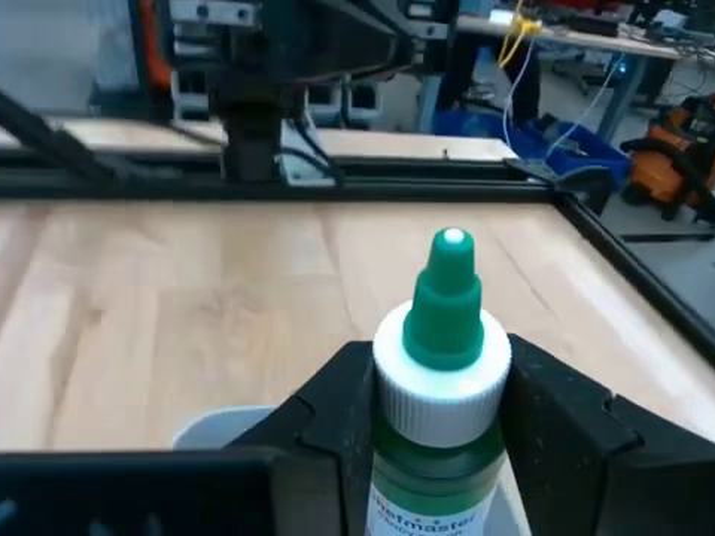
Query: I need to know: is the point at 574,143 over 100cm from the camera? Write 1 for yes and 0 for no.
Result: 1
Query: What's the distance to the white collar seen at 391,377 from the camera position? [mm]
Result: 87mm
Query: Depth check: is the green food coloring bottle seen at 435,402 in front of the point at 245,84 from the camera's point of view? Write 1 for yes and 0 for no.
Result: 1
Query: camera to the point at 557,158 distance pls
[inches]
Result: 98.0in
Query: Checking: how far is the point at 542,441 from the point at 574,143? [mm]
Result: 2928mm
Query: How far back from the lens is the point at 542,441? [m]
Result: 0.076m
